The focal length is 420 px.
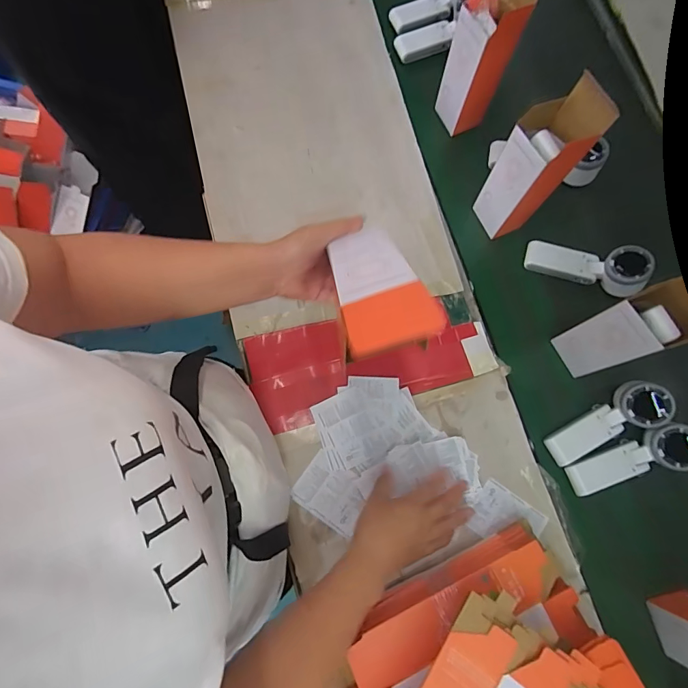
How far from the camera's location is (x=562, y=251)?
24.24 inches

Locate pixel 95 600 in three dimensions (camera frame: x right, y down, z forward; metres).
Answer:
(-0.107, 0.110, 0.178)

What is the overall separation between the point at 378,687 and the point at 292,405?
31.7cm

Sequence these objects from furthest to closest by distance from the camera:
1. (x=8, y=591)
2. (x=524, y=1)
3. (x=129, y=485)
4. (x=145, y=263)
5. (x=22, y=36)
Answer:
(x=22, y=36) > (x=524, y=1) > (x=145, y=263) > (x=129, y=485) > (x=8, y=591)

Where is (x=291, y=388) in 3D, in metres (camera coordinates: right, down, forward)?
(-0.073, 0.060, 0.571)

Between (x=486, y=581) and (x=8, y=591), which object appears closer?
(x=8, y=591)

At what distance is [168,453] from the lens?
22.6 cm

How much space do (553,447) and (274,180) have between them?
584 millimetres

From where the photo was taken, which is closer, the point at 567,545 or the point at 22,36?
the point at 567,545

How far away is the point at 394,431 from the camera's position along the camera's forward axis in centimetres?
55.7

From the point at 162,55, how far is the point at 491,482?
0.896 metres

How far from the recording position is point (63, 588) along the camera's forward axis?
17.1 centimetres

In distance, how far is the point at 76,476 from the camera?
0.612ft

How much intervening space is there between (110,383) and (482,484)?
1.553 ft

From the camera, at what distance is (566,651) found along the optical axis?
1.205ft

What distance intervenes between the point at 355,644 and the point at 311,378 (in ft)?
1.006

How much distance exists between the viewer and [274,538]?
1.315ft

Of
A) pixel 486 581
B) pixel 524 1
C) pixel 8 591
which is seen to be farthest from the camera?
pixel 524 1

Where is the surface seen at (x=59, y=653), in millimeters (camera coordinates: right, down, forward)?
(-111, 121, 162)

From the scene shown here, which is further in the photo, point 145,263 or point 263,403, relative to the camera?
point 263,403

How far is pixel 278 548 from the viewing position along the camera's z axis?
15.88 inches

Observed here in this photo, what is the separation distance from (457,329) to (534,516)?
0.863 ft

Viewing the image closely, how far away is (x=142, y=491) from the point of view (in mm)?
207
